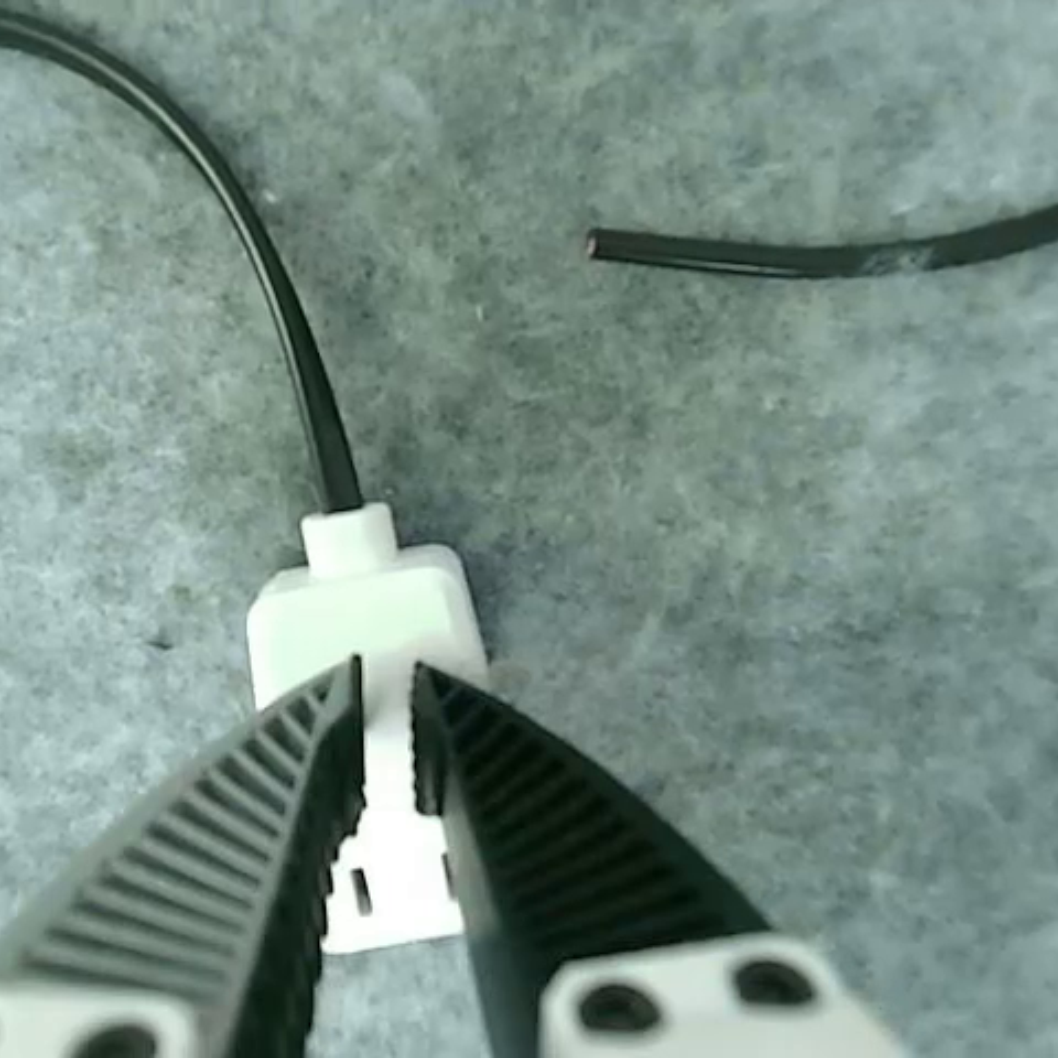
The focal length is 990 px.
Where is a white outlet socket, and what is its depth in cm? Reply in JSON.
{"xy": [369, 620], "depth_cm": 12.0}
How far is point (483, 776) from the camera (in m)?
0.099
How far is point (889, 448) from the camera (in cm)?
12.1
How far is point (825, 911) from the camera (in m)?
0.135
